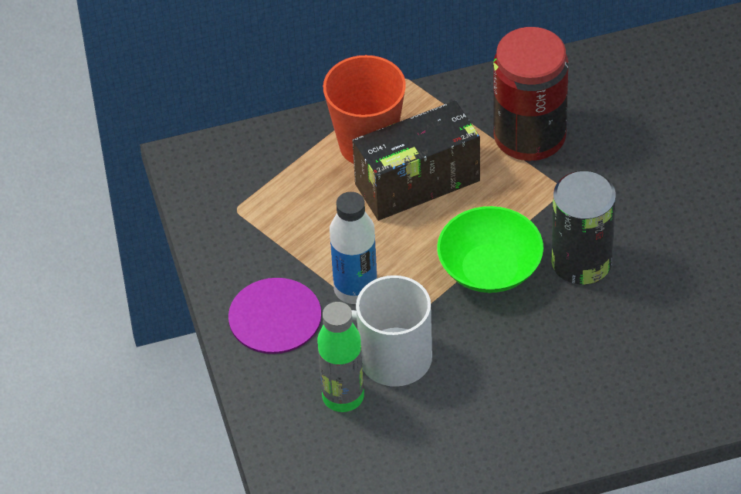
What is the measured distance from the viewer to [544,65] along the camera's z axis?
3.02 metres

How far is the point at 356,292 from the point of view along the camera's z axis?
2989 mm

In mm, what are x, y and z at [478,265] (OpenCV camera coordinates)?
(118, 20, 3028)

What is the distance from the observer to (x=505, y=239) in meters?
3.04

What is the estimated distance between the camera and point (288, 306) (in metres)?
3.00

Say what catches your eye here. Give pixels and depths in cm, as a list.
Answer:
- coaster (275, 316): 299.4 cm
- bottle (352, 248): 292.9 cm

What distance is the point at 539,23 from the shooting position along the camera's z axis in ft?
12.23

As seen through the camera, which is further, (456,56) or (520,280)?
(456,56)

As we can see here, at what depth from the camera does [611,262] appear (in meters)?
3.02

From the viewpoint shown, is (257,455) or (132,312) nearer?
(257,455)

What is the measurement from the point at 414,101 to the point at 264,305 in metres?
0.34

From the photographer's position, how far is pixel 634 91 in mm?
3184

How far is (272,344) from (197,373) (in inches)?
40.47

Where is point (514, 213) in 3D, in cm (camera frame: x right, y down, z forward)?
(15.8, -3.7, 303.0)

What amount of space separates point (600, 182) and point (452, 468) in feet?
1.14

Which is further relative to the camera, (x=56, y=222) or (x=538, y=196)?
(x=56, y=222)

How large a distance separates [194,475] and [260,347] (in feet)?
3.08

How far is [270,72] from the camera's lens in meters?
3.65
